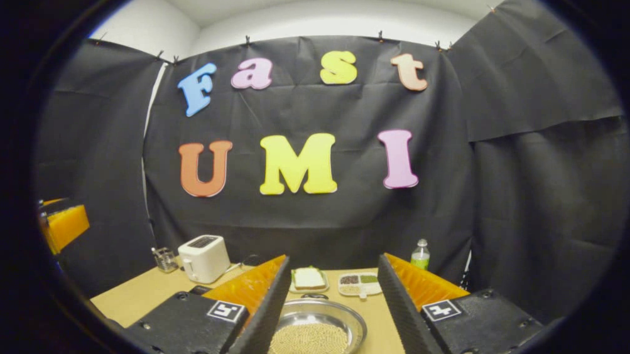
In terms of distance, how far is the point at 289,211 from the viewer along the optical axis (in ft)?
3.007

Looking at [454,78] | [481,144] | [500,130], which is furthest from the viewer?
[454,78]

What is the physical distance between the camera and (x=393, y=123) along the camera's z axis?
919mm

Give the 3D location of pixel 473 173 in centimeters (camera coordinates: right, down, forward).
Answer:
(82.3, -2.4, 81.1)

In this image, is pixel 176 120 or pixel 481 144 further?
pixel 176 120

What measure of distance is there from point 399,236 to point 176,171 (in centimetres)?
118.2

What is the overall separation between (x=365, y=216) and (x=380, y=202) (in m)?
0.098

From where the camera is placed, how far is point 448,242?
81.4cm

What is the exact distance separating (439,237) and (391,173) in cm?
45.6

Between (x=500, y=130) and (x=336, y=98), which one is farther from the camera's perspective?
(x=336, y=98)

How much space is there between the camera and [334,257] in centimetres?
88.3

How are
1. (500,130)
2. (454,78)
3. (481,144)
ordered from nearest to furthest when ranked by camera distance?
(500,130) < (481,144) < (454,78)

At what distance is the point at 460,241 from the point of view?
805mm

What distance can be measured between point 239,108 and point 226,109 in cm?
7.7

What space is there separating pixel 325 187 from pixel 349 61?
82.6 centimetres

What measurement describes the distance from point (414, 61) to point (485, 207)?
1.024m

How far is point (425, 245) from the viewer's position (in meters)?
0.532

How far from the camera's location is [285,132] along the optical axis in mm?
963

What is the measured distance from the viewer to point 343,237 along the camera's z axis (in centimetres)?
88.5

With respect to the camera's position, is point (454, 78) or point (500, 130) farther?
point (454, 78)

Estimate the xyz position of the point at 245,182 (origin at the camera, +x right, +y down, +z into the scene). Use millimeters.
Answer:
(-337, 28, 932)

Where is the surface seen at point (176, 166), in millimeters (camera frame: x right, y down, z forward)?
(-729, -63, 870)

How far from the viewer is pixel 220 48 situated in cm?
104.5
